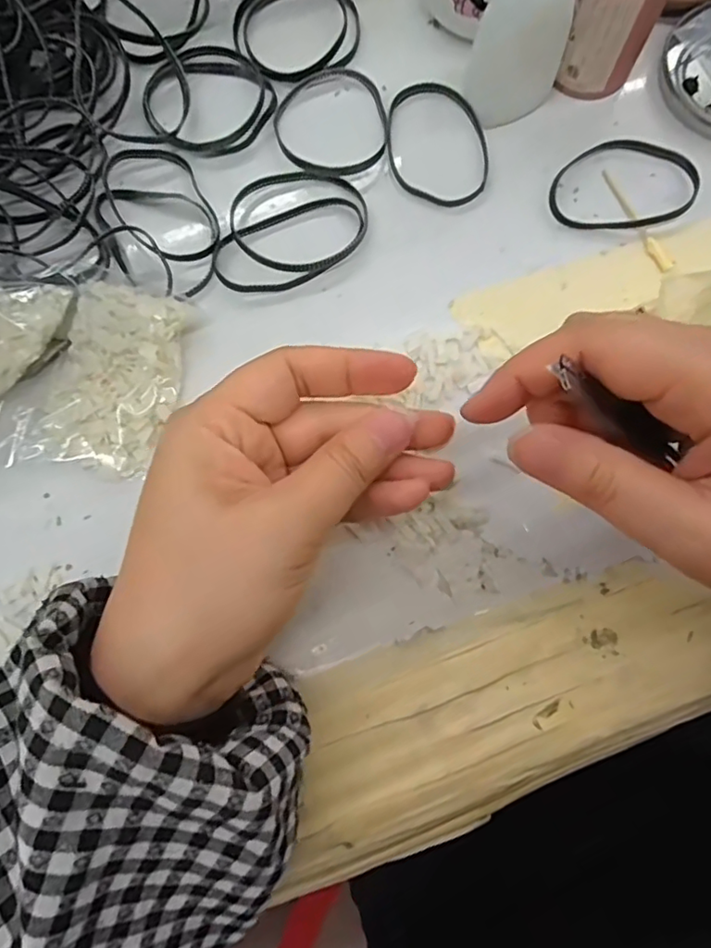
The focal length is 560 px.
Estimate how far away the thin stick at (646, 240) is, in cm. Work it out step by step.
Edge pixels: (602, 176), (673, 272)
Physical size ≈ 5.7 cm
Size in the image = √((673 - 602)² + (272 - 176)²) = 119 px
Depth = focal length × physical size / size in the image = 560 × 5.7 / 119 = 26.8 cm
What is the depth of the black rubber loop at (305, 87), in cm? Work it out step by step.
Edge pixels: (272, 122), (386, 122)
Physical size ≈ 5.6 cm
Size in the image = 386 - 272 = 114 px
Depth = focal length × physical size / size in the image = 560 × 5.6 / 114 = 27.5 cm
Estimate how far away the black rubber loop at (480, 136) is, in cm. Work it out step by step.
Edge pixels: (438, 83), (438, 207)
Physical size ≈ 6.1 cm
Size in the image = 207 - 83 = 124 px
Depth = focal length × physical size / size in the image = 560 × 6.1 / 124 = 27.5 cm
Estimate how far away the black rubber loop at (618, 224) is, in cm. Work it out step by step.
Edge pixels: (549, 188), (701, 184)
Physical size ≈ 7.3 cm
Size in the image = √((701 - 549)² + (188 - 184)²) = 152 px
Depth = focal length × physical size / size in the image = 560 × 7.3 / 152 = 26.9 cm
